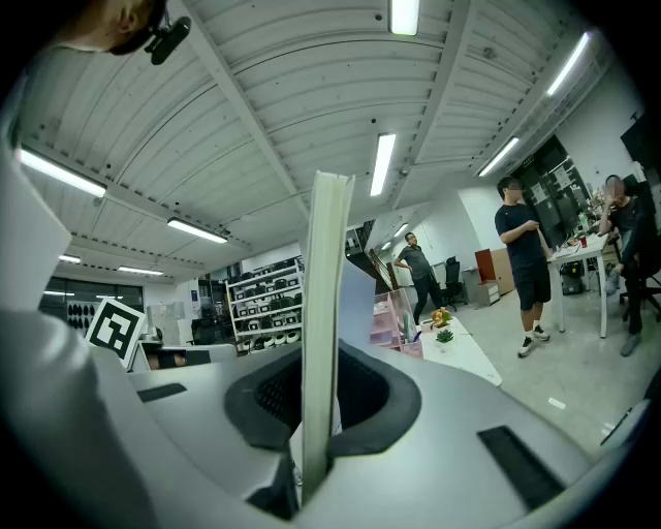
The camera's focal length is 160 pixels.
Give the 3D distance separating the notebook located at (323, 309) and point (283, 213). Give it in feet. Round it. 11 ft.
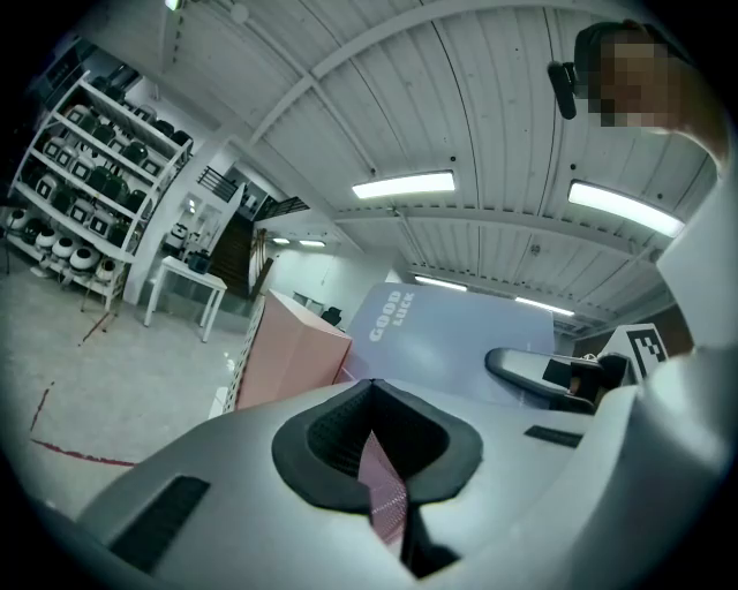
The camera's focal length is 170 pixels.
Give the 3D distance separating point (379, 226) and the tall pink box located at (288, 357). Give it in feet. Round it. 11 ft.
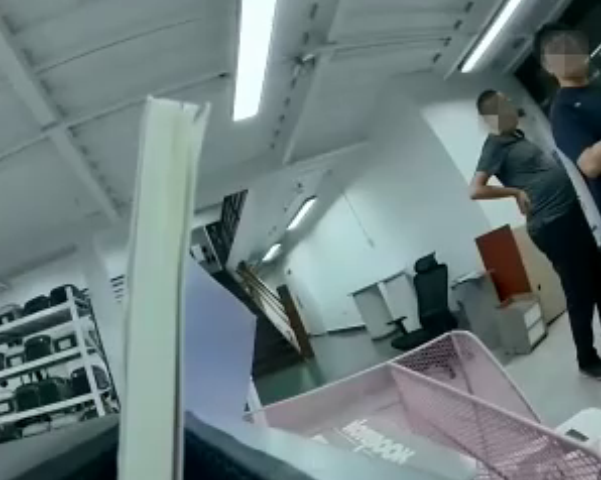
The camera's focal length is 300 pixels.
Give the 3D distance separating point (21, 241) and point (404, 412). Give it in feet. Round it. 12 ft.
